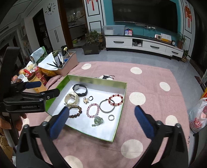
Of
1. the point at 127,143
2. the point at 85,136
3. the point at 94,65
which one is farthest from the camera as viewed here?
the point at 94,65

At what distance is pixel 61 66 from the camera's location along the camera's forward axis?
0.460 meters

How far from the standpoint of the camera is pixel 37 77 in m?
0.337

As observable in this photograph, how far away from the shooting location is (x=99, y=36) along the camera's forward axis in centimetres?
168.8

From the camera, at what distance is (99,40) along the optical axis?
1.748 metres

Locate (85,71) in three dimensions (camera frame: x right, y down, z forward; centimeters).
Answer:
(-10.7, -7.7, 48.7)

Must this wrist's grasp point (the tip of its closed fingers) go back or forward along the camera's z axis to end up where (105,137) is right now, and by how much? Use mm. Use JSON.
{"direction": "forward", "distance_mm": 83}

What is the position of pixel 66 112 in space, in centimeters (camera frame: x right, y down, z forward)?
(-5.0, 4.0, 9.8)

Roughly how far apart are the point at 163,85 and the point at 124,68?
255 mm

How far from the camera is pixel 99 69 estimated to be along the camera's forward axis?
1.585 ft

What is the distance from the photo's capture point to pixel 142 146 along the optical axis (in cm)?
16.8

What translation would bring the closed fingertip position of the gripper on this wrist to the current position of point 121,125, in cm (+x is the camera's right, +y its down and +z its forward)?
(6.3, 10.3, 10.9)

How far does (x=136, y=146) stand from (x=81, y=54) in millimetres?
2060

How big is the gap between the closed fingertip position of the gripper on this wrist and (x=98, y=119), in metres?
0.152

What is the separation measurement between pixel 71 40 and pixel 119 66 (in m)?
2.657

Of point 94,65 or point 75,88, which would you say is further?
point 94,65

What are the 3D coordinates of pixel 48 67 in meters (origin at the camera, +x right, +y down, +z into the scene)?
(-0.328, -0.098, 0.392)

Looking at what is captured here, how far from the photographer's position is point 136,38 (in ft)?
4.514

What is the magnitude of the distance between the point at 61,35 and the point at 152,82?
9.200 feet

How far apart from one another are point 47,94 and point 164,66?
174.2cm

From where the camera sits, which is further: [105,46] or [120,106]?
[105,46]

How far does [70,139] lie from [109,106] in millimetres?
194

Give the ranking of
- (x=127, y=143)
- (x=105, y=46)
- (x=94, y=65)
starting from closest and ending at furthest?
(x=127, y=143) → (x=94, y=65) → (x=105, y=46)

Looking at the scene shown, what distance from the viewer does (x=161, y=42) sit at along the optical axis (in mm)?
1197

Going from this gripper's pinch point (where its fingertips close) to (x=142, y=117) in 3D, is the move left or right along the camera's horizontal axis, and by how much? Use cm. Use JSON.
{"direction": "right", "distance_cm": 5.0}

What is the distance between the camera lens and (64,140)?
20.7 centimetres

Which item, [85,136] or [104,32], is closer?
[85,136]
